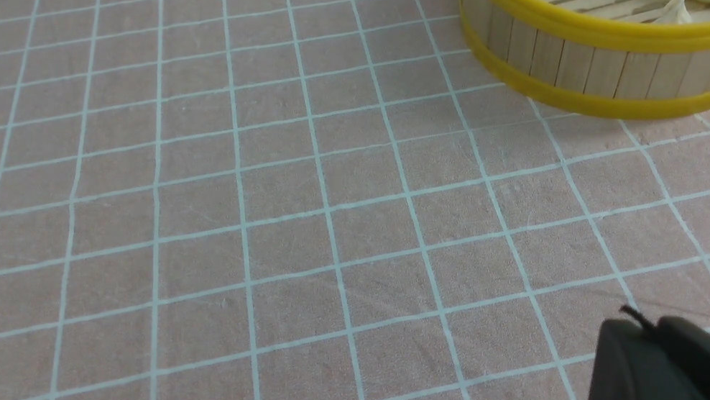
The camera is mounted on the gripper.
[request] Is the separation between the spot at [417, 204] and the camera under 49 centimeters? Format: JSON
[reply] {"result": true}
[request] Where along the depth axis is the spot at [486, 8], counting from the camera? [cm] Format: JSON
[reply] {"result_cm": 41.5}
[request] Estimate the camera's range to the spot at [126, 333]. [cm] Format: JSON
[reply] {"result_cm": 34.0}
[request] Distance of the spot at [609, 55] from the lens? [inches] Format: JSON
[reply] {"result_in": 14.7}
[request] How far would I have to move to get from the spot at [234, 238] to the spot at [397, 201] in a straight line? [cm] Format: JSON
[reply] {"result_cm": 9.5}
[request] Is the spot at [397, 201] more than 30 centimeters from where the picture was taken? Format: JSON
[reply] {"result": true}
